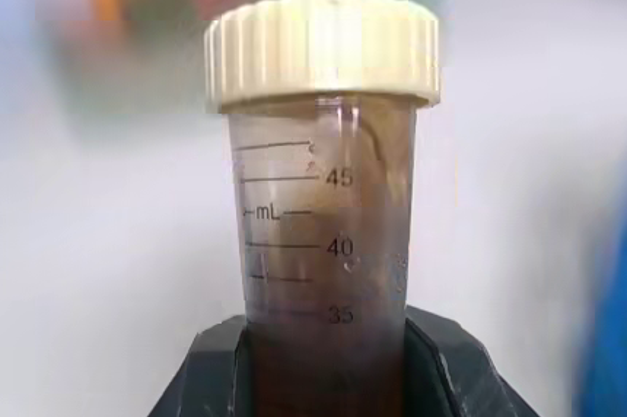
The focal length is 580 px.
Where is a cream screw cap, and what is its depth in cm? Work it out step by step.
Pixel: (341, 43)
Edge pixels: (206, 53), (436, 48)
Apparent size = sqrt((436 - 206)^2 + (53 - 48)^2) = 230 px
Actual size ≈ 3.0 cm
Distance from the camera = focal length * actual size / apparent size = 580 * 3.0 / 230 = 7.6 cm
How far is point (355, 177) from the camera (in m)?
0.074
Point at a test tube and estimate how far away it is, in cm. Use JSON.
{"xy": [321, 79], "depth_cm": 7.0}
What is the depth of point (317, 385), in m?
0.079
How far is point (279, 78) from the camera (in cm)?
7.1
